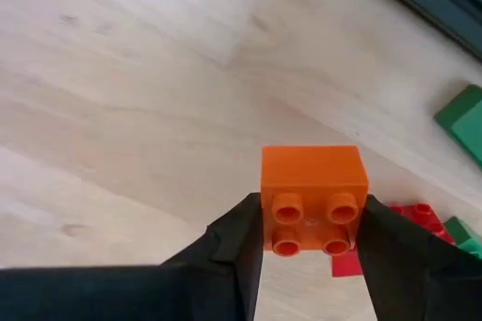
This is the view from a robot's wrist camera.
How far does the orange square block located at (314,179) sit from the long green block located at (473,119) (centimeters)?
roughly 9.8 cm

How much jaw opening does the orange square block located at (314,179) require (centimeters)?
roughly 3.1 cm

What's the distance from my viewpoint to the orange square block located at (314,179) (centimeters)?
roughly 9.0 cm

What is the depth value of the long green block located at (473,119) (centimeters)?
roughly 14.2 cm

